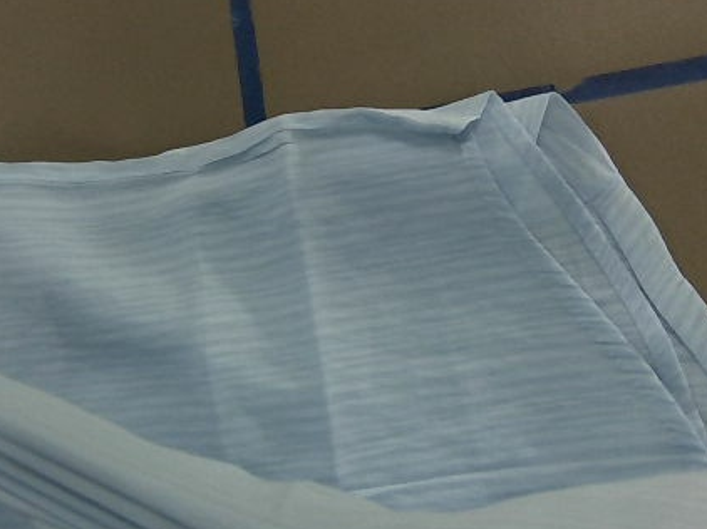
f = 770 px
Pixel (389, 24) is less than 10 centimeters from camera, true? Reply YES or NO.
NO

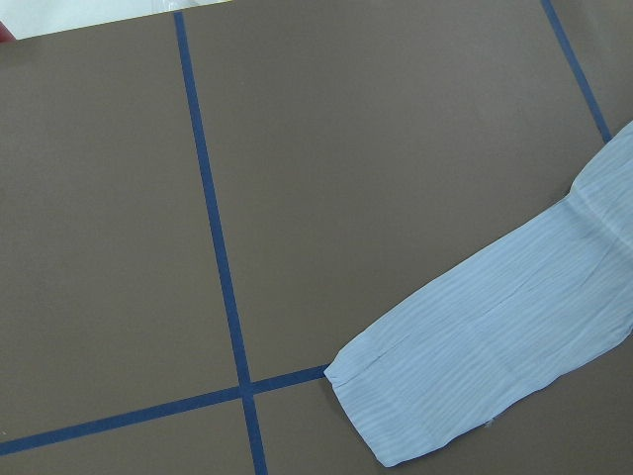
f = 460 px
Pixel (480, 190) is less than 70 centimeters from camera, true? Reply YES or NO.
YES

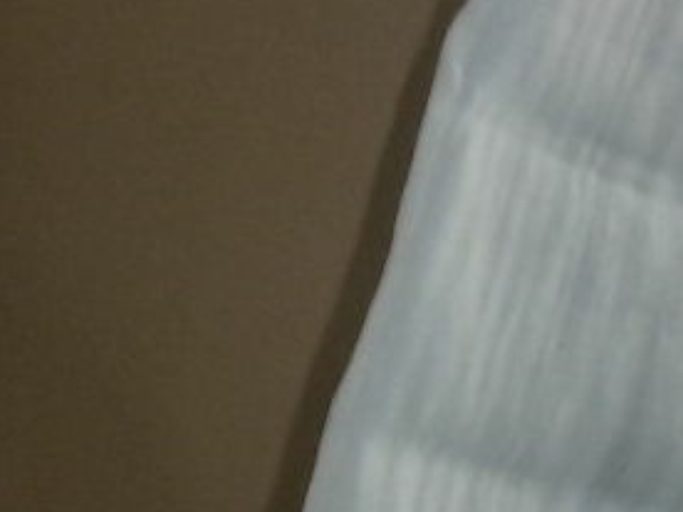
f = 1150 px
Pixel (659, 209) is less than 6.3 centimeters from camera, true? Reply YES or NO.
NO

